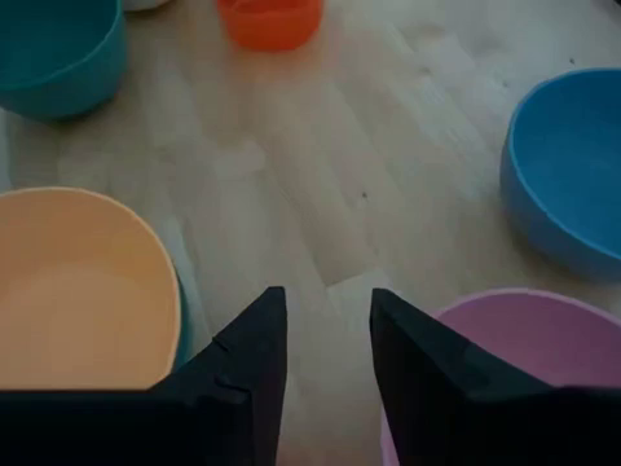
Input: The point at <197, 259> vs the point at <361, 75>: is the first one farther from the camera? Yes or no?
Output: no
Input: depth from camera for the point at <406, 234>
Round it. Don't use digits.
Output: thirteen inches
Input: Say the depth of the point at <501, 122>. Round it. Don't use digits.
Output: fifteen inches
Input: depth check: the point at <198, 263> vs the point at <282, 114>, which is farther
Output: the point at <282, 114>
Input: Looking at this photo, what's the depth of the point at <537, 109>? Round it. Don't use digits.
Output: twelve inches
